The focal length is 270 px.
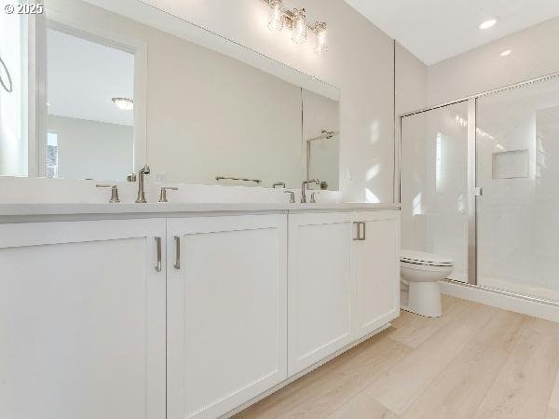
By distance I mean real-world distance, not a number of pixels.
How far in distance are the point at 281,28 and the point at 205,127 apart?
35.7 inches

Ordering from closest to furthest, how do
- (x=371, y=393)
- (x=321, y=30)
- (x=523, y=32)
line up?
(x=371, y=393) < (x=321, y=30) < (x=523, y=32)

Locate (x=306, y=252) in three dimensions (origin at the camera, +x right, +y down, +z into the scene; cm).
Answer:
(13, 20, 125)

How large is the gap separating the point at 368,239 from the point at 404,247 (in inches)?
64.3

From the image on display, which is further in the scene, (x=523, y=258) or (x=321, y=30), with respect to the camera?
(x=523, y=258)

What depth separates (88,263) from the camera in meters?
0.72

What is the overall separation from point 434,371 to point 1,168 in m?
2.07

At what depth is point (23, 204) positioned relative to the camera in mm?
601

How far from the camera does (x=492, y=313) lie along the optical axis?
2.17 m

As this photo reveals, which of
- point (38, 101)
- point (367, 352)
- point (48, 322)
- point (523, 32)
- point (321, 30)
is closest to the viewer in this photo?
point (48, 322)

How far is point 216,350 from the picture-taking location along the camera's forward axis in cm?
96

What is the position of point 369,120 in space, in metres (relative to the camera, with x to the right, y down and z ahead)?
(0.82, -0.81, 2.49)

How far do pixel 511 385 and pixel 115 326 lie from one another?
173 cm

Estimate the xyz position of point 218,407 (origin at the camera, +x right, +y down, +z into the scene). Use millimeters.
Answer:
(-216, 700, 967)

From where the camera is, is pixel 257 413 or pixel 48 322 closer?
pixel 48 322

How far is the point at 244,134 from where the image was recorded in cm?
164

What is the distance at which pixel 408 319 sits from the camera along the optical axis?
2.03 meters

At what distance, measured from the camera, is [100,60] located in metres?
1.17

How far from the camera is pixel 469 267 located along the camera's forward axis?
2.61m

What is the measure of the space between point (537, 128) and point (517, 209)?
764 millimetres

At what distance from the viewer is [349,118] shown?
229cm

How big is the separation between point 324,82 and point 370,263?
1.38 meters

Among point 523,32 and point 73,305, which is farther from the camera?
point 523,32
